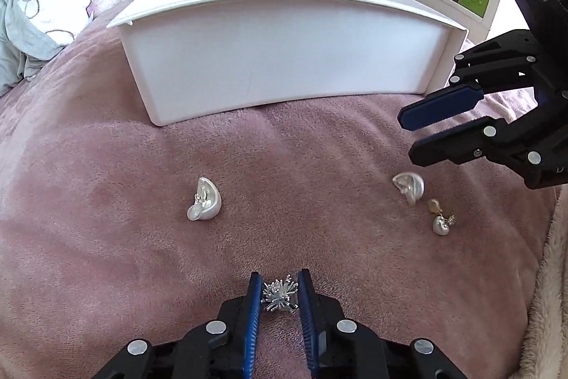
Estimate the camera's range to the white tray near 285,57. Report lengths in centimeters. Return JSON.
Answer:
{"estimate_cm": 16.0}
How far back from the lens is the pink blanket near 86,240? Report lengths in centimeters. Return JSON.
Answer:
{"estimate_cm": 11.7}
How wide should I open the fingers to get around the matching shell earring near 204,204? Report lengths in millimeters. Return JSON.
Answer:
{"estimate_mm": 17}
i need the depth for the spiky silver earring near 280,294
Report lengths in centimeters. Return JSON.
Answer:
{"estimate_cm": 12.1}
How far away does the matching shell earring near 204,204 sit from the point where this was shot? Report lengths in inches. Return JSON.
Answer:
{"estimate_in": 5.8}
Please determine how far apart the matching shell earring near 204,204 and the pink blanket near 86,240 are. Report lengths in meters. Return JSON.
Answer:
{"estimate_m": 0.076}
